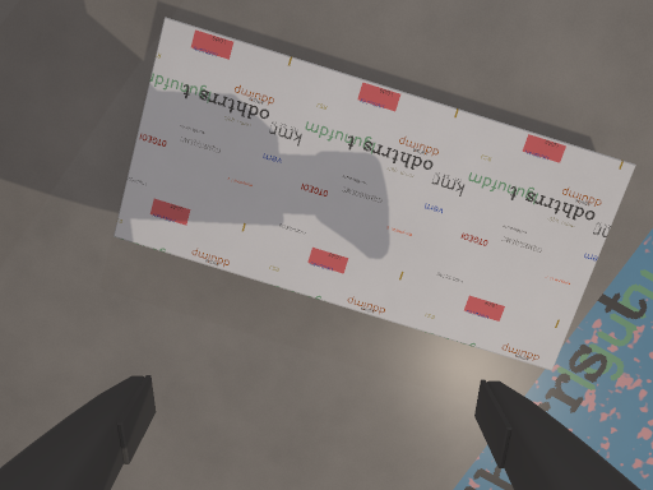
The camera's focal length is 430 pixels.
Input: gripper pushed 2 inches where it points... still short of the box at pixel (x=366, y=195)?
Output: yep
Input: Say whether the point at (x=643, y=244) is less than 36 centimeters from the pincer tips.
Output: yep
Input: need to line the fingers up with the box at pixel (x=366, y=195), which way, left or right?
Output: It's right for the box at pixel (x=366, y=195).
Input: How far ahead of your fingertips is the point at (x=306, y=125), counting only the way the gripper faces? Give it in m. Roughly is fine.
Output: About 0.10 meters along the axis.
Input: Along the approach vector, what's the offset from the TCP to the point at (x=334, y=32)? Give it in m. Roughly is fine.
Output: Close to 0.14 meters.
